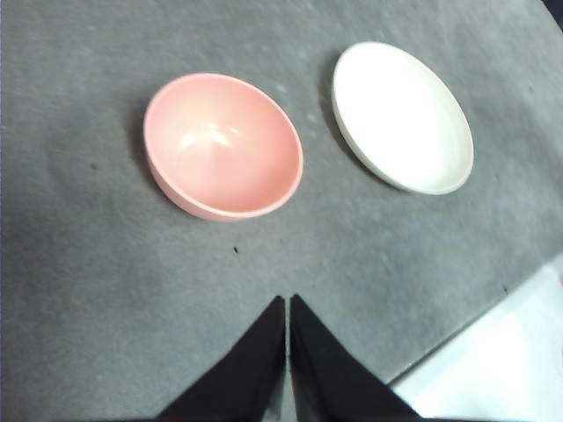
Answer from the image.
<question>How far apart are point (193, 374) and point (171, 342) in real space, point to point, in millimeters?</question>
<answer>~26 millimeters</answer>
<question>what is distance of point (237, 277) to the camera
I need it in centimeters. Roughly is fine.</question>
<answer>~32 centimeters</answer>
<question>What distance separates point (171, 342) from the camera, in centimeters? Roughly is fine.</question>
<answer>~28 centimeters</answer>
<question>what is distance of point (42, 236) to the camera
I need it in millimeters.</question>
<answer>~266 millimeters</answer>
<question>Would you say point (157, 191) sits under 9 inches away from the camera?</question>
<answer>no</answer>
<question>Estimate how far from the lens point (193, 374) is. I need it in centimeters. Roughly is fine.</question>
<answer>~28 centimeters</answer>
